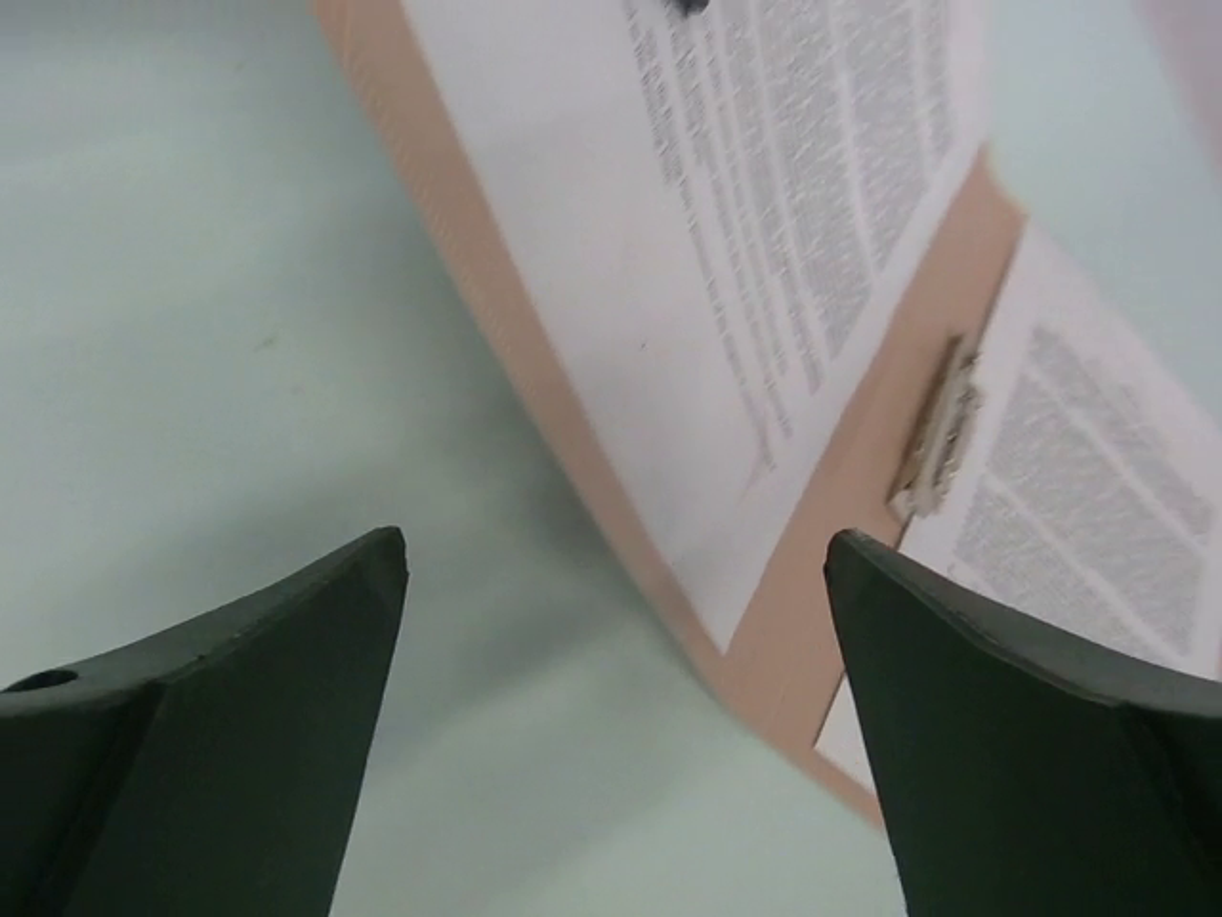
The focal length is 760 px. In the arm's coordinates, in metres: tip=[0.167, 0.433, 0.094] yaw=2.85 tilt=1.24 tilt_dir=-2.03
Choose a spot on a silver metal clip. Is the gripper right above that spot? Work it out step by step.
Silver metal clip: at (948, 415)
Where the gripper would land: (505, 581)
Error right in the picture ≈ 0.177 m
Error up in the picture ≈ 0.075 m
Picture right, in the arm's axes = (cos(yaw), sin(yaw)) = (cos(2.85), sin(2.85)) = (-0.958, 0.287)
Picture up, in the arm's axes = (-sin(yaw), cos(yaw)) = (-0.287, -0.958)
Move = error right × picture right + error up × picture up = 0.177 × (-0.958, 0.287) + 0.075 × (-0.287, -0.958) = (-0.191, -0.021) m
Goal = tip + move = (0.167, 0.433) + (-0.191, -0.021) = (-0.024, 0.412) m
Length of the move = √((-0.191)² + (-0.021)²) = 0.192 m
Lined up (within 0.02 m)? 0.192 ≥ 0.02, so no
